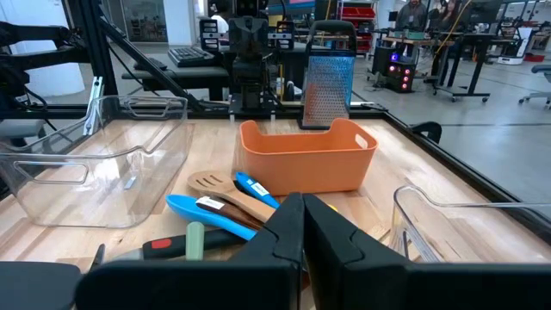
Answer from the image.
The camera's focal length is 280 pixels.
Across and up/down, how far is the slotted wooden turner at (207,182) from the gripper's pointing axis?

Move the gripper 11.4 centimeters left and 13.1 centimeters down.

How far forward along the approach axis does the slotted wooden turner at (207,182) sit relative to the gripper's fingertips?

Still 28.8 centimeters.

